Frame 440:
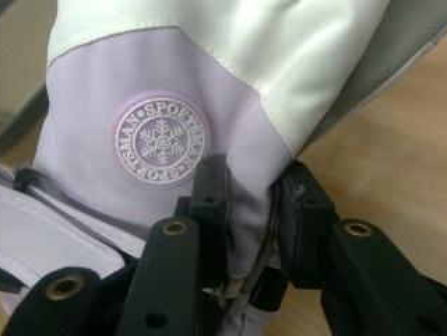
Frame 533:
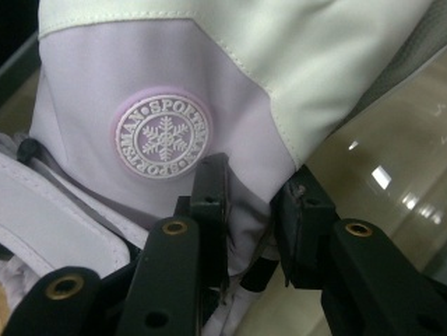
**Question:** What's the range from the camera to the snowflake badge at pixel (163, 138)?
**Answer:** 0.079 metres.

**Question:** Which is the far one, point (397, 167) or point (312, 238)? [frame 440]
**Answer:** Point (397, 167).

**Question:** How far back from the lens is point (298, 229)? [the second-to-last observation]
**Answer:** 0.076 metres.

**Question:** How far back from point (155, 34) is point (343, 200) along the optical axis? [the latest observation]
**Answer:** 0.094 metres.

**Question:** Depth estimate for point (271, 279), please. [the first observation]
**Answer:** 0.105 metres.

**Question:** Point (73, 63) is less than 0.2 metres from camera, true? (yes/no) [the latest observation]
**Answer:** Yes.

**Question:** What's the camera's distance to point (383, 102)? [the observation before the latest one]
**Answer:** 0.220 metres.

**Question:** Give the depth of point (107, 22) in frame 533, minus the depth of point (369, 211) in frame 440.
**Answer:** -0.122 metres.

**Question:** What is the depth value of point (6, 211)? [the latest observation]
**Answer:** 0.087 metres.

